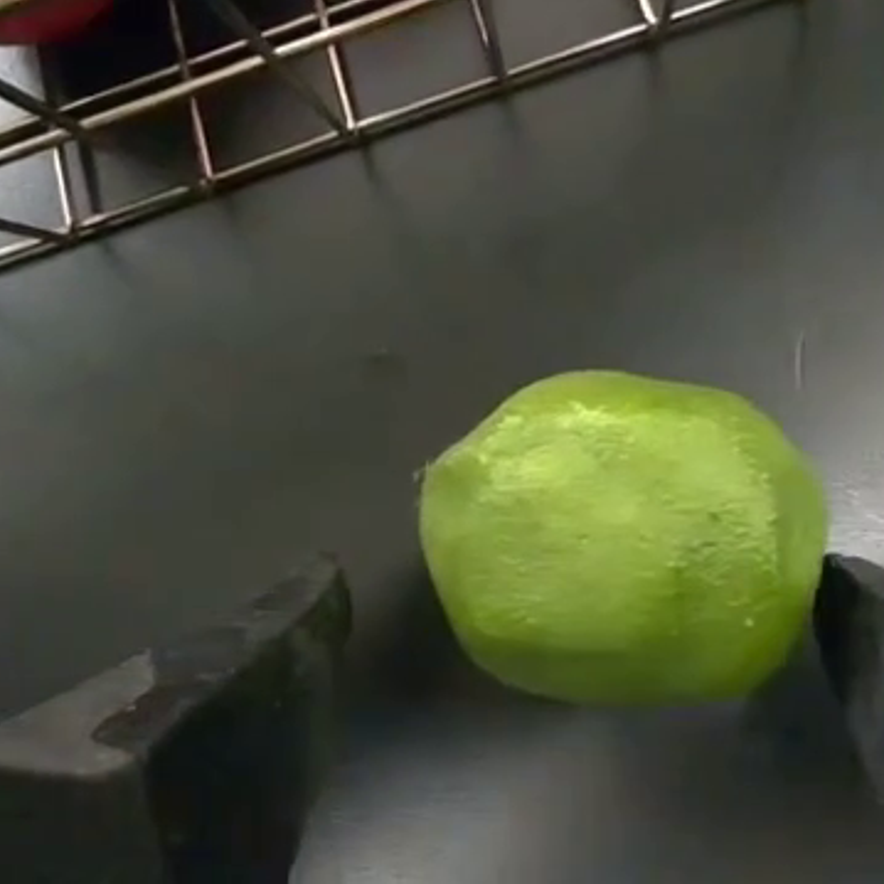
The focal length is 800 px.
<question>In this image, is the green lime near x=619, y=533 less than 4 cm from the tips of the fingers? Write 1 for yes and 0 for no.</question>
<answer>1</answer>
